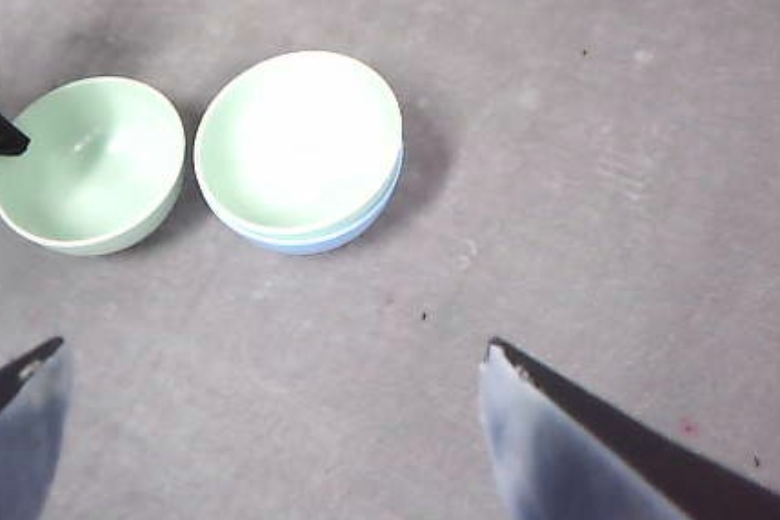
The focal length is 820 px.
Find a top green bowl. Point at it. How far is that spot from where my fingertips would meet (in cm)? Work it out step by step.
Where the fingertips would meet: at (277, 359), depth: about 13.4 cm
Top green bowl: at (297, 140), depth: about 57.6 cm
Forward = object depth - fingertip depth = 57.6 - 13.4 = 44.2 cm
Right of the fingertips: about 1.4 cm
Down from the fingertips: about -6.8 cm
Distance = sqrt(forward^2 + right^2 + down^2) = sqrt(44.2^2 + 1.4^2 + (-6.8)^2) = 44.7 cm
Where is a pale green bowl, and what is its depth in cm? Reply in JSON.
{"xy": [95, 180], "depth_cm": 59.5}
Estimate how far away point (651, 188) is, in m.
0.532
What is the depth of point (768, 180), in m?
0.522
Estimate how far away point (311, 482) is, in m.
0.476
